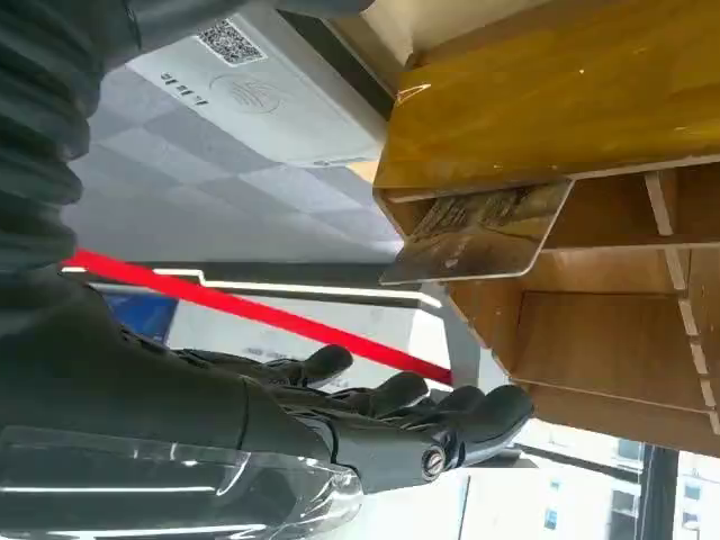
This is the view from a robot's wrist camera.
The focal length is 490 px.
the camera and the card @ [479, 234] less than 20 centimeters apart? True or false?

true

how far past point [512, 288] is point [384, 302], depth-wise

About 317.9 centimeters further away.

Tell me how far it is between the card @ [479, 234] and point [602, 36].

Just about 7.2 centimeters.

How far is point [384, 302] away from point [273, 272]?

It comes to 135.5 centimeters.

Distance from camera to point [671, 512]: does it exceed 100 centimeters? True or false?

true

